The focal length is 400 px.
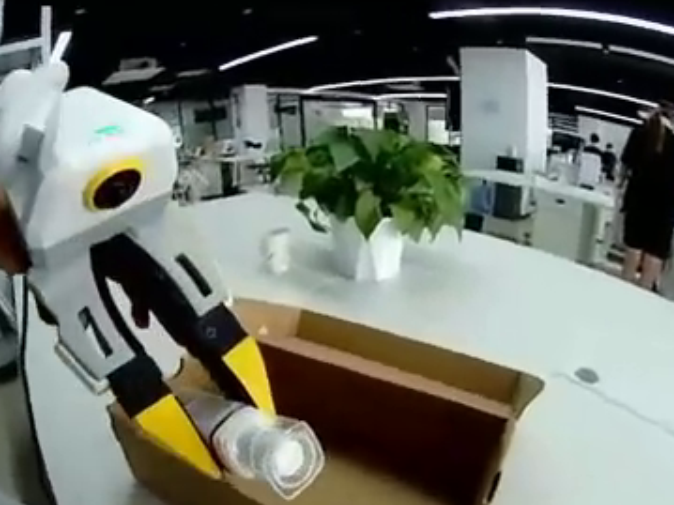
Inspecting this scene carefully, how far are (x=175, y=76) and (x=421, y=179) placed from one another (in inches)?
243.97

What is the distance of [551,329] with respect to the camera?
593 millimetres

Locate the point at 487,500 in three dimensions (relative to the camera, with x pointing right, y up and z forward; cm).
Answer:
(10.1, -14.8, 20.1)

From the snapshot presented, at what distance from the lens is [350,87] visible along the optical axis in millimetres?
6248

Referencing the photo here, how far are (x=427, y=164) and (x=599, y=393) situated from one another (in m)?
0.472

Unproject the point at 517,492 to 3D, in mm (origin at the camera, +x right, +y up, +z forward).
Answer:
(173, -204, 286)

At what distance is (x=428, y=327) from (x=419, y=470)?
299mm

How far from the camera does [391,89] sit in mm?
6151

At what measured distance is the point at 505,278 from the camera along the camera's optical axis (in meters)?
0.815

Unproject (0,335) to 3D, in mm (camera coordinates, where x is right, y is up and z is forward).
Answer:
(-2035, -389, 1747)

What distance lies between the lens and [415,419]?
0.305 m

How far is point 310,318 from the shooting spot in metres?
0.518

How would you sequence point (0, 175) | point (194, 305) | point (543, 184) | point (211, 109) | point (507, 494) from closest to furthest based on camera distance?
point (0, 175) → point (194, 305) → point (507, 494) → point (543, 184) → point (211, 109)

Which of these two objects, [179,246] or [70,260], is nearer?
[70,260]

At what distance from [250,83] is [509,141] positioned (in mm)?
4080

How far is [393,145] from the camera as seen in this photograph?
26.23 inches

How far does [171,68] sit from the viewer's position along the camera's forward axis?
538.2 centimetres

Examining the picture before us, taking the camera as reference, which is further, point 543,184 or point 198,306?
point 543,184

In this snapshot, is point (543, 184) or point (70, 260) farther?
point (543, 184)

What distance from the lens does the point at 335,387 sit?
1.111 ft

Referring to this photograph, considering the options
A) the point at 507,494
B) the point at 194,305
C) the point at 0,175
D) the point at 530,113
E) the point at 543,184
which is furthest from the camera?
the point at 530,113

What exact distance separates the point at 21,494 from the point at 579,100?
7537mm

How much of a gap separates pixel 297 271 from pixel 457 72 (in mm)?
5823
